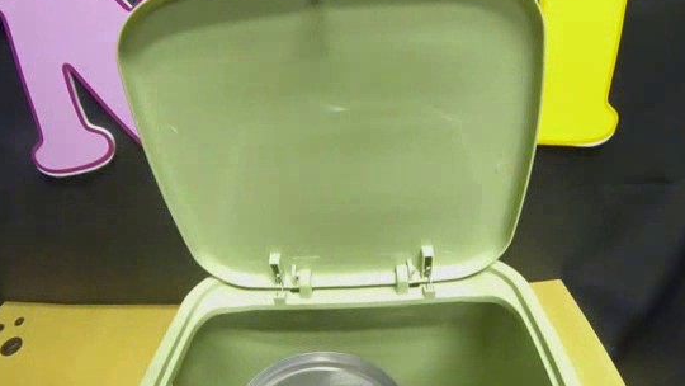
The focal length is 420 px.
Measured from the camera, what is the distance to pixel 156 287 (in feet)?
1.820

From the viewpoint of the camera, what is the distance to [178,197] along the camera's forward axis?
0.209 m

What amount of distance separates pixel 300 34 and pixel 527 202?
1.280 ft

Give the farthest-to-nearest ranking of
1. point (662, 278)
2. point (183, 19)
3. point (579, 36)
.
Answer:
point (662, 278), point (579, 36), point (183, 19)

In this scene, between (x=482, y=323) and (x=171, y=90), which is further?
(x=482, y=323)

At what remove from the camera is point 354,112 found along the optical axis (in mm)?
183

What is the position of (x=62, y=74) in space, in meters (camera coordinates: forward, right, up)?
(0.322, -0.274, 0.149)

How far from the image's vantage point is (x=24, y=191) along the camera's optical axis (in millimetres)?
402

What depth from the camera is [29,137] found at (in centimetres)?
35.8

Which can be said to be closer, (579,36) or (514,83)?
(514,83)

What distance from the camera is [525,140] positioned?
0.608 ft

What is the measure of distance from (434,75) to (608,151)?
364mm

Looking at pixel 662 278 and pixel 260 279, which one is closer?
pixel 260 279

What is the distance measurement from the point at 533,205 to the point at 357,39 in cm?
38.2

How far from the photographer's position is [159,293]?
0.569 metres

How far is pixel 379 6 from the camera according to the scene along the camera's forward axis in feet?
0.504

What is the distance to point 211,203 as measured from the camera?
0.213 meters

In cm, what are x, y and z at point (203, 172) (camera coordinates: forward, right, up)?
(20.1, -7.1, 1.4)

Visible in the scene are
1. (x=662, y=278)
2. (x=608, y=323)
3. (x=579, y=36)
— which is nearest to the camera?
(x=579, y=36)

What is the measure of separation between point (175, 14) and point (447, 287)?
221 millimetres

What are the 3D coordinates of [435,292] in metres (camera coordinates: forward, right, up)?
(0.233, 0.057, -0.066)

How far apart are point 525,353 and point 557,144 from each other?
0.300m

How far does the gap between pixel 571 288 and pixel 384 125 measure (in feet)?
1.899
